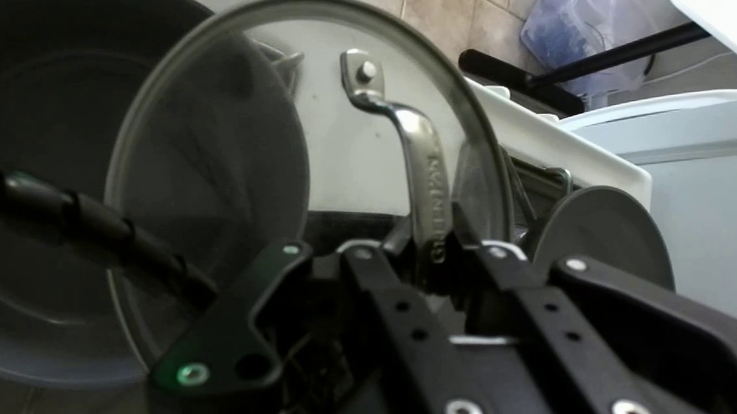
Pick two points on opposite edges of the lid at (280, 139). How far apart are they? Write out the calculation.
True size: about 15.1 cm
Opposite edges: (115, 146), (492, 131)
Size in the image = sqrt((492 - 115)^2 + (146 - 131)^2) = 377 px
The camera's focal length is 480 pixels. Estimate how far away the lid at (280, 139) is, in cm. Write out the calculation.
Distance from the camera = focal length * true size / size in the image = 480 * 15.1 / 377 = 19.2 cm
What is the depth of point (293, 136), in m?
0.19
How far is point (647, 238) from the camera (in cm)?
44.6
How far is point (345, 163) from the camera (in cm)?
19.4
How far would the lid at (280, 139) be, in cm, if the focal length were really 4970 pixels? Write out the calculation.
Distance from the camera = focal length * true size / size in the image = 4970 * 15.1 / 377 = 199.1 cm
